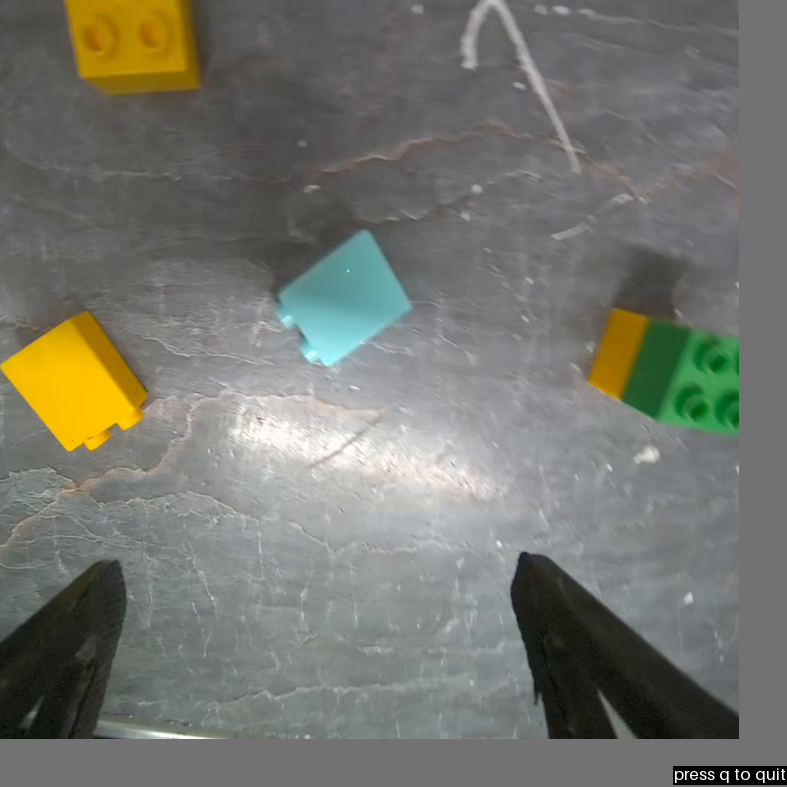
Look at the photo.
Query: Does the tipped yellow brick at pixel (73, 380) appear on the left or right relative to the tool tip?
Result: Left.
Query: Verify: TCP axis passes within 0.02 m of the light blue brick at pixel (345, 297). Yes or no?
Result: No.
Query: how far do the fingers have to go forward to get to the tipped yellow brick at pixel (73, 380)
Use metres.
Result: 0.068 m.
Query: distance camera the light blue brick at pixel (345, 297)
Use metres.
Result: 0.150 m.
